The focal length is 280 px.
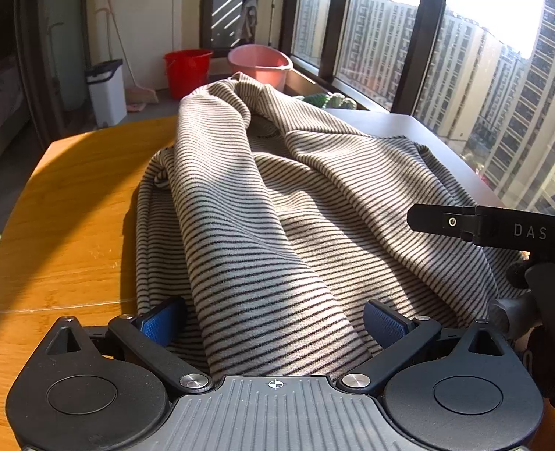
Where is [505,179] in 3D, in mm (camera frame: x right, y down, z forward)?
(826, -176, 734)

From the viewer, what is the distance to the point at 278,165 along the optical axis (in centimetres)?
25.7

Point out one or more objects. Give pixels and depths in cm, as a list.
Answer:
- wooden table (71,219): 20.1 cm
- white bin (106,91): 120.1 cm

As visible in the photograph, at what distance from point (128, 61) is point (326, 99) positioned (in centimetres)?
140.4

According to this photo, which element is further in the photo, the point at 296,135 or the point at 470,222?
the point at 296,135

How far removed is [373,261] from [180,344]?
14.2 centimetres

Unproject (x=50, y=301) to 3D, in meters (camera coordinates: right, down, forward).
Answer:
(-0.165, 0.054, 0.143)

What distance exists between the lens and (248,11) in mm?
1630

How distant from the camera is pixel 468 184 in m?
0.32

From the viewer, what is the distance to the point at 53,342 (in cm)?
6.2

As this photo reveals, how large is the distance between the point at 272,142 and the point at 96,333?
0.27m

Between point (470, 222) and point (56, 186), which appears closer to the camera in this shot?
point (470, 222)

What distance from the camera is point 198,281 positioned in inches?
5.25

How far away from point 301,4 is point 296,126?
6.743 ft

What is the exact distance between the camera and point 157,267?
0.17 meters

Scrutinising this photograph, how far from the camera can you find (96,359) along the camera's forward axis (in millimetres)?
58

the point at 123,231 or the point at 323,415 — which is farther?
the point at 123,231

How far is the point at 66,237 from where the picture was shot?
0.19m
